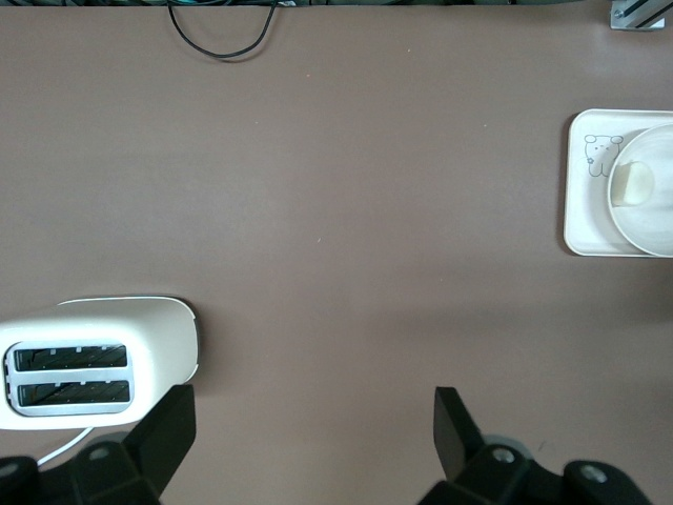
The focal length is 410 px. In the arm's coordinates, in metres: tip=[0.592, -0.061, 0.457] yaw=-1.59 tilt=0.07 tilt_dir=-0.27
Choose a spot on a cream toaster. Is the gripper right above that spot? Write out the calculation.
Cream toaster: pixel (95, 358)
Going straight down, the gripper lands at: (328, 293)
Error right in the image ≈ -0.283 m
Error up in the image ≈ -0.058 m
Image right, in the arm's axes = (cos(yaw), sin(yaw)) = (cos(-1.59), sin(-1.59)) = (-0.019, -1.000)
Image up, in the arm's axes = (-sin(yaw), cos(yaw)) = (1.000, -0.019)
Move = error right × image right + error up × image up = -0.283 × (-0.019, -1.000) + (-0.058) × (1.000, -0.019) = (-0.053, 0.284) m
Target = tip + move = (0.592, -0.061) + (-0.053, 0.284) = (0.539, 0.223) m
Length of the move = √((-0.053)² + 0.284²) = 0.289 m
Lined up (within 0.02 m)? 0.289 ≥ 0.02, so no
